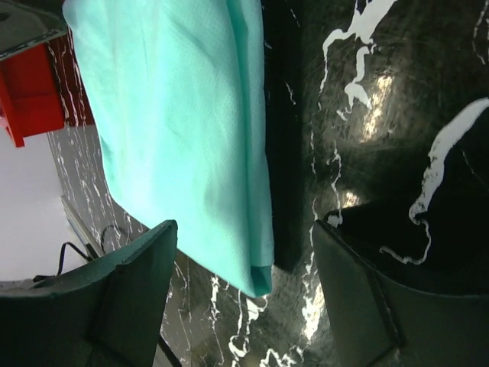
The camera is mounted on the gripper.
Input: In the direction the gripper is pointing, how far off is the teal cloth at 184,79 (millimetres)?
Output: 52 mm
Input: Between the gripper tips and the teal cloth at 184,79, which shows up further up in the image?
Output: the teal cloth at 184,79
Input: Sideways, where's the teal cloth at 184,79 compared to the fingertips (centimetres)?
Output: 3 cm left
